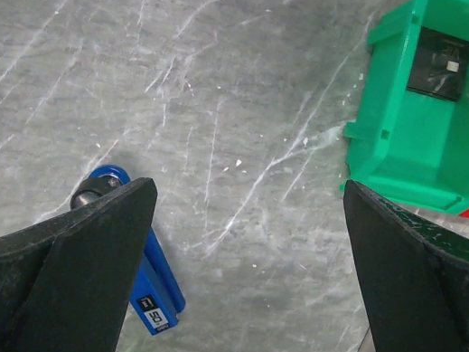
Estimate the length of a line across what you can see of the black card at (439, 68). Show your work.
Real size ≈ 6.1 cm
Edges: (433, 96), (448, 35)
Size in the image = √((448 − 433)² + (96 − 35)²) = 63 px
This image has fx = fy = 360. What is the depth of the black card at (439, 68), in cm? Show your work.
Depth = focal length × real size / size in the image = 360 × 6.1 / 63 = 34.9 cm
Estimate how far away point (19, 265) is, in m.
0.07
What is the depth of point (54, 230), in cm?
9.1
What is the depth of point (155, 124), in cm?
32.0
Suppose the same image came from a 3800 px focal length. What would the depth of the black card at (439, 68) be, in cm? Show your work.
Depth = focal length × real size / size in the image = 3800 × 6.1 / 63 = 367.9 cm
